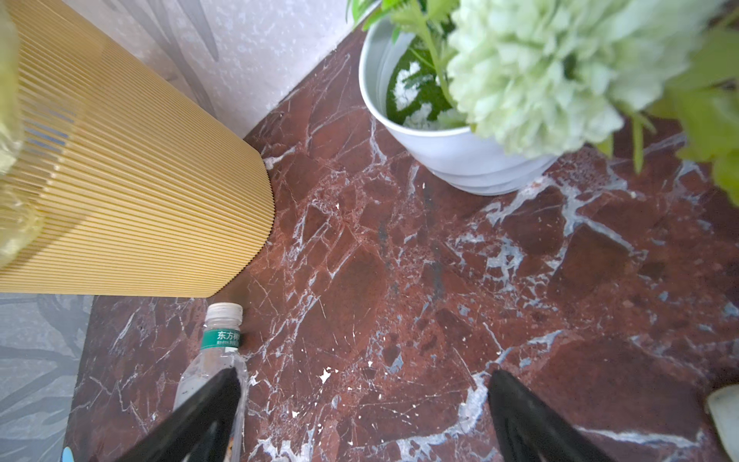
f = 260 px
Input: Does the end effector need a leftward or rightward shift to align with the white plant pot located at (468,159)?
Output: right
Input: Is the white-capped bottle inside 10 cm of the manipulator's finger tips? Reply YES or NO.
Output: NO
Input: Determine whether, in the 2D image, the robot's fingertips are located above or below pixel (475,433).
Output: above
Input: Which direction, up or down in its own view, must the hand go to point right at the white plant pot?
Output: up
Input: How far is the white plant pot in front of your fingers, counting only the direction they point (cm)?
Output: approx. 7.7 cm
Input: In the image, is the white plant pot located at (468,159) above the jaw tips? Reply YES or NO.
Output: YES
